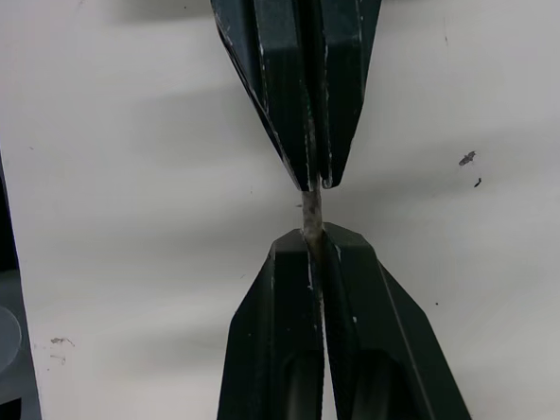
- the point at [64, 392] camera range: 12.4 cm
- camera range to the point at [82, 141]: 13.2 cm
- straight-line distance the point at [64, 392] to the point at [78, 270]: 4.1 cm
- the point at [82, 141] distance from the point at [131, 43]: 4.0 cm
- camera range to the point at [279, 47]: 6.6 cm
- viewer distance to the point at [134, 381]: 12.4 cm
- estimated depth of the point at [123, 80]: 13.4 cm
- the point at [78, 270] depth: 12.8 cm
